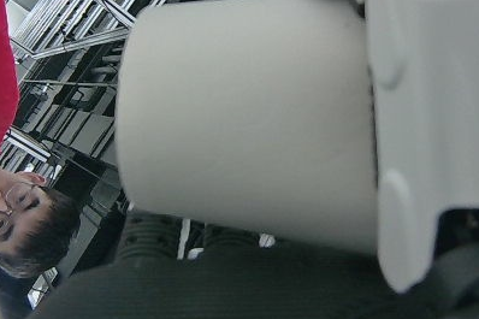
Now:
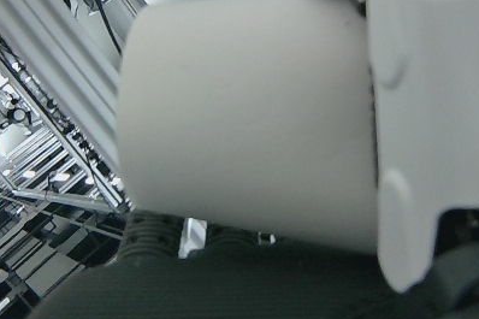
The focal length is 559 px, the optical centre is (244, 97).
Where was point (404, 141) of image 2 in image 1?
moved
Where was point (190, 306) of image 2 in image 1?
on the gripper
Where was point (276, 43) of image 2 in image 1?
moved
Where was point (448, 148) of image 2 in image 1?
moved
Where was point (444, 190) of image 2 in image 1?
moved
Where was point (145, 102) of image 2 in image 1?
moved
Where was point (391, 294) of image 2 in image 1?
on the gripper
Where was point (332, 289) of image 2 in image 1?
on the gripper
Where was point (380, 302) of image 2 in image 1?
on the gripper
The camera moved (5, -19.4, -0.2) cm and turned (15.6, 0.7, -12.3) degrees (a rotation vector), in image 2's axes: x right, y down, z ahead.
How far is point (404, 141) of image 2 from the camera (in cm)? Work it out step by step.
Match in image 1: it moved, so can't triangulate
Estimated depth ≈ 8.6 cm
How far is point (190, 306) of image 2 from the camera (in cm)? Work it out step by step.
Match in image 1: it moves with the camera, so can't triangulate
Estimated depth ≈ 10.0 cm
